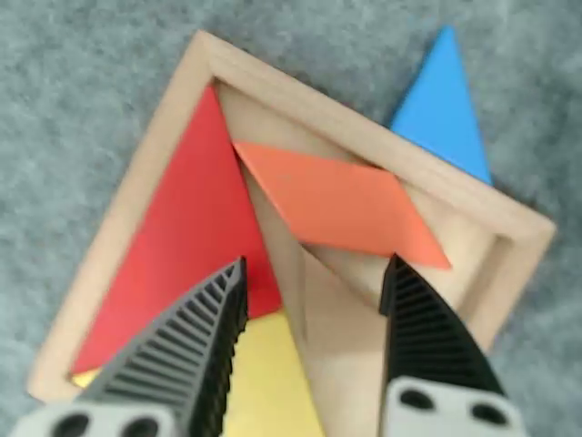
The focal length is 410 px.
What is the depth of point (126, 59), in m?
0.108
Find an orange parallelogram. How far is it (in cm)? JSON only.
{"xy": [336, 205], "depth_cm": 11.1}
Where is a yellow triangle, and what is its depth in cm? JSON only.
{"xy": [268, 383], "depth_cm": 12.1}
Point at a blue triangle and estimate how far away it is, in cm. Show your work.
Position in the image: (441, 96)
Edge pixels: (391, 124), (472, 104)
Size in pixels = sqrt((472 - 391)^2 + (124 - 104)^2) = 83 px
Real size ≈ 2.1 cm
Depth = focal length * real size / size in pixels = 410 * 2.1 / 83 = 10.4 cm
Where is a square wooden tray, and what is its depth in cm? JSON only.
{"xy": [300, 91], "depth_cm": 10.7}
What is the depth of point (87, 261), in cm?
11.6
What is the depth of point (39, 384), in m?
0.121
